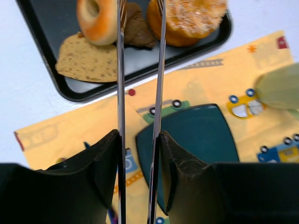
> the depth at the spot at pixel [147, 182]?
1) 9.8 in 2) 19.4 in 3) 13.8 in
3) 13.8 in
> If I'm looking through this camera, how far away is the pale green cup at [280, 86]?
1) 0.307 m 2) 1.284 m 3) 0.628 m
1) 0.307 m
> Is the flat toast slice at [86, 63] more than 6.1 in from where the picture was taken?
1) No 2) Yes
2) Yes
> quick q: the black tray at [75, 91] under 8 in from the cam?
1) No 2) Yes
1) No
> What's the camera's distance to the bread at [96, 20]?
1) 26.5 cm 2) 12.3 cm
1) 26.5 cm
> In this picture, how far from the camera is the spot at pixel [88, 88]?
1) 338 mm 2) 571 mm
1) 338 mm
